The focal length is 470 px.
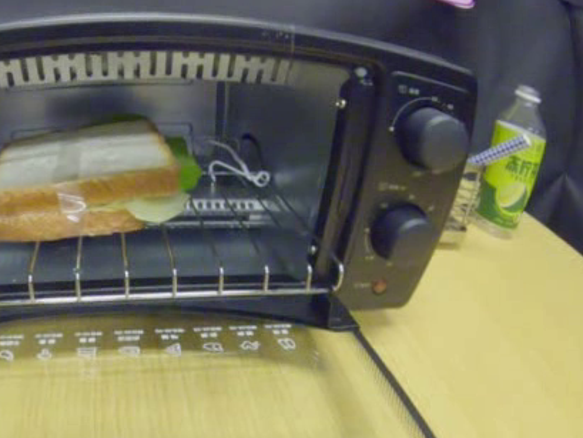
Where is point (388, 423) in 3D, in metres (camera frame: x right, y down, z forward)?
(0.052, 0.103, 0.201)

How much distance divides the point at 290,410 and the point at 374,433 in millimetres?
42

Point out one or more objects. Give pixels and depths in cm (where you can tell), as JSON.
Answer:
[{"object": "green-labelled bottle", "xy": [512, 163]}, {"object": "sandwich", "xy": [77, 183]}, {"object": "black toaster oven", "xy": [405, 180], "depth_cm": 23.2}, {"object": "round wooden table", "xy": [555, 423]}, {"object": "wire rack", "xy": [113, 266]}]

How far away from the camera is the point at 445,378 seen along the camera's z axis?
241 millimetres

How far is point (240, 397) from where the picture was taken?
0.196m

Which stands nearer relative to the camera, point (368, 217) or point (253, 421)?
point (253, 421)

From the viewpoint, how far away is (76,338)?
0.687 feet

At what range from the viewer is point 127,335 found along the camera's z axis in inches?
8.65

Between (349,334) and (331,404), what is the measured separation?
0.061m

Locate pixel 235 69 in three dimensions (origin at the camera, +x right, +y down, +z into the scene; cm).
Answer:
(-1.8, -7.5, 19.5)

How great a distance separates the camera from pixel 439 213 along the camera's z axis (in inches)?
9.76

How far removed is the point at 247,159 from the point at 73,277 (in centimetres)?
18.8

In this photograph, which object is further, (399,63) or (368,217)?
(368,217)

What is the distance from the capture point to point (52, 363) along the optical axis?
0.622 ft

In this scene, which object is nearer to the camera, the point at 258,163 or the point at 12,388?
the point at 12,388

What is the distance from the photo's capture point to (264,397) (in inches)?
7.87

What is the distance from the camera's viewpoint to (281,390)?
0.207 metres

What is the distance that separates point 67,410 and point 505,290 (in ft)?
1.141
